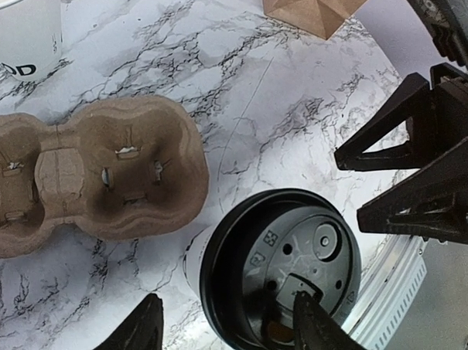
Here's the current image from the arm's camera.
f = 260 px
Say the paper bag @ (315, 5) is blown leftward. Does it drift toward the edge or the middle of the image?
the middle
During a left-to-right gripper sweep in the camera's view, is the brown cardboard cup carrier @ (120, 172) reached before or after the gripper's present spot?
before
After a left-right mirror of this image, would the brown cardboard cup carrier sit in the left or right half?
right
